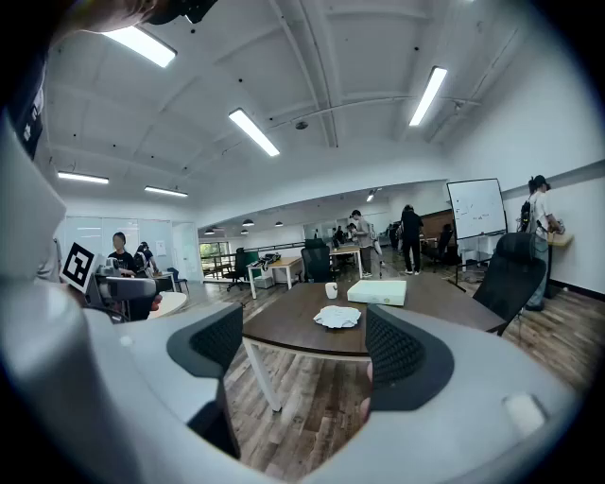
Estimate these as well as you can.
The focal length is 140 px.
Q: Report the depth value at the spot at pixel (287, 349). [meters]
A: 0.51
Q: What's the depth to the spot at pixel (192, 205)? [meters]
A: 4.74
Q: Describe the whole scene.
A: This is a wide, fisheye view of a large office-like room with white walls, long ceiling lights and a wood-look floor. A brown table in front holds a white cup, a pale crumpled-looking item and a light-coloured box. Several people are standing or working in the background among desks and black chairs.
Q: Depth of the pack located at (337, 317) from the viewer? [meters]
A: 0.61
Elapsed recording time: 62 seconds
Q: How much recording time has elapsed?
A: The elapsed recording time is 62 seconds.
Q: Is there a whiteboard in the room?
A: Yes, there is.
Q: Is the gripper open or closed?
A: It is open.
